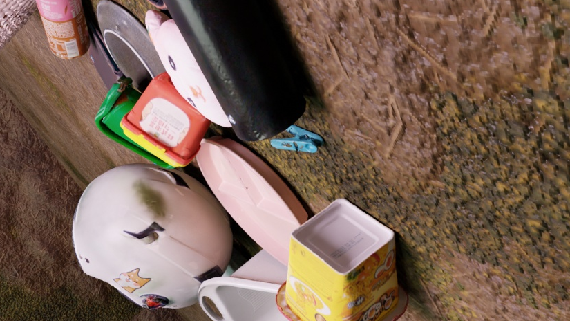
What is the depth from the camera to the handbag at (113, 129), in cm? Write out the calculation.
Opposite edges: (122, 76), (164, 168)
Physical size across the line of sight ≈ 13.3 cm
Apparent size = √((164 - 122)² + (168 - 76)²) = 101 px
Focal length ≈ 630 px
Depth = focal length × physical size / apparent size = 630 × 13.3 / 101 = 83.0 cm
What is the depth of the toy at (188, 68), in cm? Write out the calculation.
Opposite edges: (151, 10), (214, 123)
Physical size across the line of sight ≈ 13.3 cm
Apparent size = √((214 - 151)² + (123 - 10)²) = 129 px
Depth = focal length × physical size / apparent size = 630 × 13.3 / 129 = 65.0 cm
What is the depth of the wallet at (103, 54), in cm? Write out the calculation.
Opposite edges: (87, 22), (119, 79)
Physical size across the line of sight ≈ 9.7 cm
Apparent size = √((119 - 87)² + (79 - 22)²) = 65 px
Depth = focal length × physical size / apparent size = 630 × 9.7 / 65 = 94.0 cm
